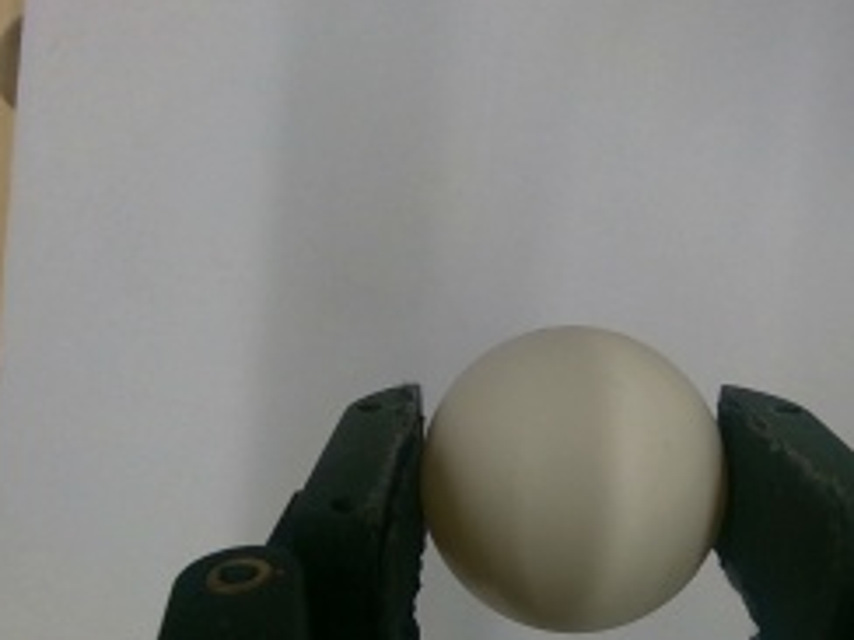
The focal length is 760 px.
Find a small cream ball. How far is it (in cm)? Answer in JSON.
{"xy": [572, 501], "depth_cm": 7.9}
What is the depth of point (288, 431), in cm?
31.1
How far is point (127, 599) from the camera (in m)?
0.327
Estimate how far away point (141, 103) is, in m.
0.327
